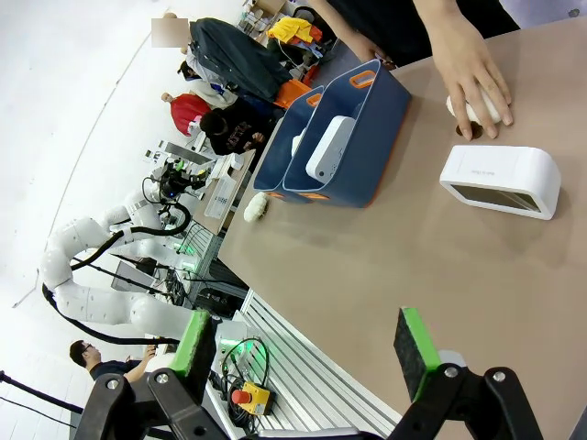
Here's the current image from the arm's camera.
nearer the camera, the surface at 203,255 or the surface at 424,99 = surface at 424,99
farther from viewpoint the surface at 23,229 vs the surface at 565,192 = surface at 23,229
depth to the surface at 191,280 (centimeters) = 230.2
the surface at 253,213 range from camera (centimeters) = 97.0
the surface at 447,384 depth estimate (centimeters) = 8.5
